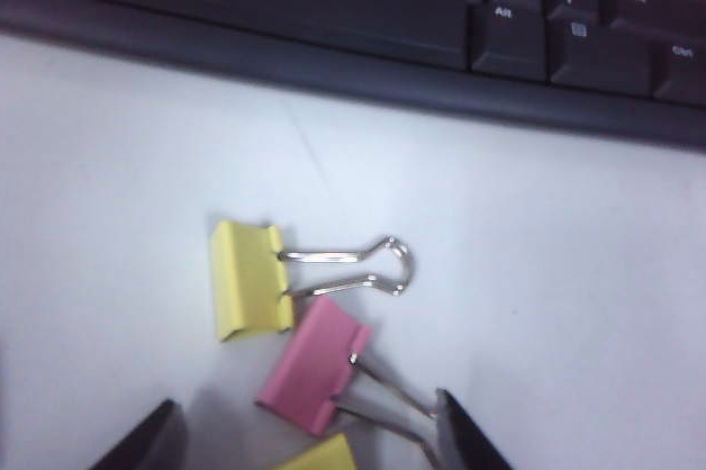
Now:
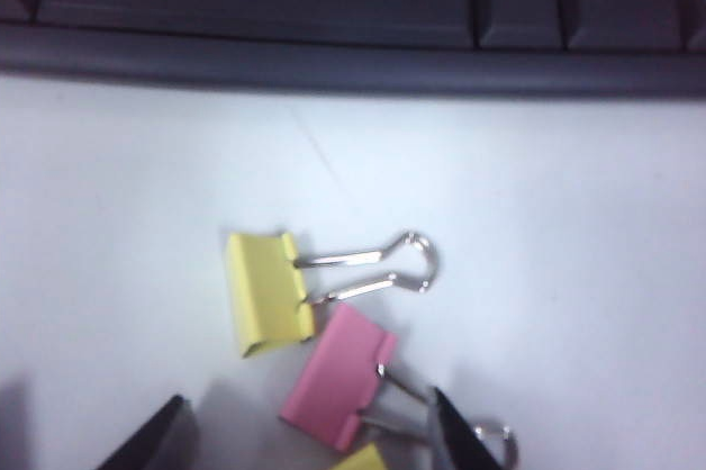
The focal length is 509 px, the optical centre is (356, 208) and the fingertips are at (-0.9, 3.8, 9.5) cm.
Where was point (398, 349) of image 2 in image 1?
[370, 341]
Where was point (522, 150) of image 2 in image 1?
[496, 172]
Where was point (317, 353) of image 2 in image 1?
[296, 342]
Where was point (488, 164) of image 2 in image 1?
[465, 182]
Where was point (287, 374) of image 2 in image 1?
[263, 361]
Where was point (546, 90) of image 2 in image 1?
[529, 118]
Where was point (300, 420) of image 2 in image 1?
[278, 405]
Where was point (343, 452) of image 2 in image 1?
[317, 436]
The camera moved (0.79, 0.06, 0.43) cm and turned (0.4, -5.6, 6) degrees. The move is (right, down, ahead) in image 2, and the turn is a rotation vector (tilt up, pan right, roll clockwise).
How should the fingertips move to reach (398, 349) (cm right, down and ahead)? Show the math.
Same point in image 1: (370, 341)
Lens distortion: small
Corrected for the turn = (370, 341) rotated by (-0.4, 5.6, -6) degrees = (434, 341)
Disparity in x = 434 - 398 = 36 px
Pixels from centre = 434 - 356 = 78 px
Depth = (focal length * move right - pixels from centre * move ahead) / disparity = (509 * 0.79 - 78 * 0.43) / 36 = (402.11 - 33.54) / 36 = 368.57 / 36 = 10.2 cm
Right of the camera = (x - centre x) * depth / focal length = (398 - 356) * 10.2 / 509 = 0.8 cm
Down from the camera = (y - centre y) * depth / focal length = (349 - 208) * 10.2 / 509 = 2.8 cm
Offset = (right, down, depth) - fingertips = (0.8, 2.8, 10.2) - (-0.9, 3.8, 9.5) = (1.7, -1.0, 0.7) cm
Would the fingertips close on that exact spot? maybe
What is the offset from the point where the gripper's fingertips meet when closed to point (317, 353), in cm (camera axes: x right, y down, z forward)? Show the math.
Same point in image 1: (296, 342)
Lens distortion: small
Corrected for the turn = (296, 342) rotated by (-0.4, 5.6, -6) degrees = (360, 348)
Disparity in x = 360 - 317 = 43 px
Pixels from centre = 360 - 356 = 4 px
Depth = (focal length * move right - pixels from centre * move ahead) / disparity = (509 * 0.79 - 4 * 0.43) / 43 = (402.11 - 1.72) / 43 = 400.39 / 43 = 9.3 cm
Right of the camera = (x - centre x) * depth / focal length = (317 - 356) * 9.3 / 509 = -0.7 cm
Down from the camera = (y - centre y) * depth / focal length = (353 - 208) * 9.3 / 509 = 2.6 cm
Offset = (right, down, depth) - fingertips = (-0.7, 2.6, 9.3) - (-0.9, 3.8, 9.5) = (0.2, -1.2, -0.2) cm
Would the fingertips close on that exact spot? maybe
